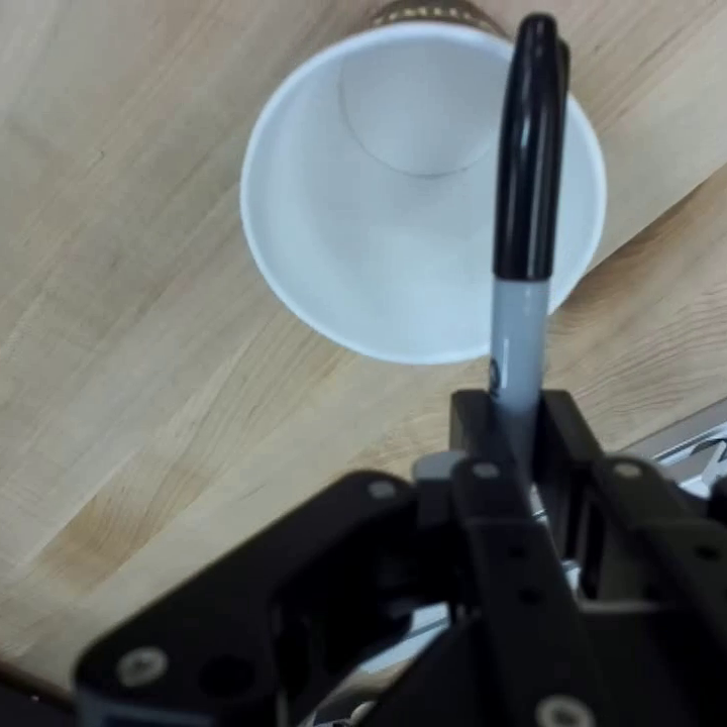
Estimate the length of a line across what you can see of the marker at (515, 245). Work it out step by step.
True size ~ 1.2 cm
Opposite edges: (494, 244), (554, 249)
Size in pixels = sqrt((554 - 494)**2 + (249 - 244)**2) = 60 px
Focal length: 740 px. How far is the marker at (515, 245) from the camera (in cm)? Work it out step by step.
Depth = focal length * true size / size in pixels = 740 * 1.2 / 60 = 14.8 cm
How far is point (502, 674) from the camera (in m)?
0.074
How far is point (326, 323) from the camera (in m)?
0.202
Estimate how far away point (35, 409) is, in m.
0.381
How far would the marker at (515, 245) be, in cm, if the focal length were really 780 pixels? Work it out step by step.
Depth = focal length * true size / size in pixels = 780 * 1.2 / 60 = 15.6 cm
